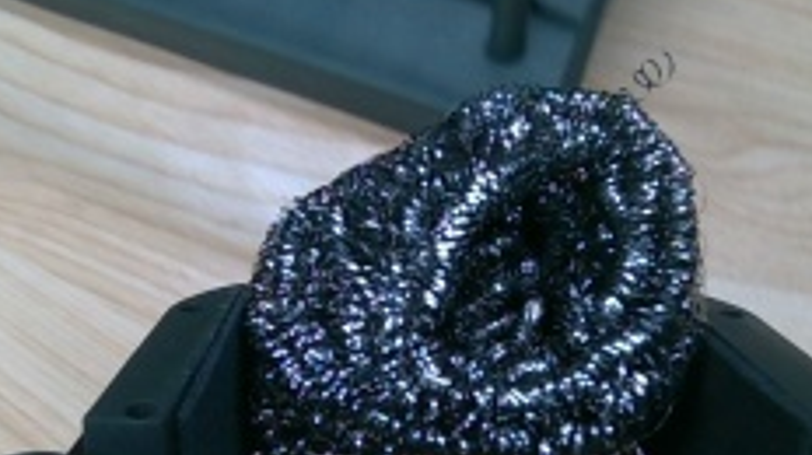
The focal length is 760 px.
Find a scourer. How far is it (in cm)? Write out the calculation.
Position in the image: (477, 302)
Opposite edges: (253, 353), (691, 353)
Span in pixels = 691 - 253 = 438 px
Real span ~ 4.6 cm
Distance = focal length * real span / span in pixels = 760 * 4.6 / 438 = 8.0 cm
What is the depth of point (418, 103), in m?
0.17
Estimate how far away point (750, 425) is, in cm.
7.8
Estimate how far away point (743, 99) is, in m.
0.18
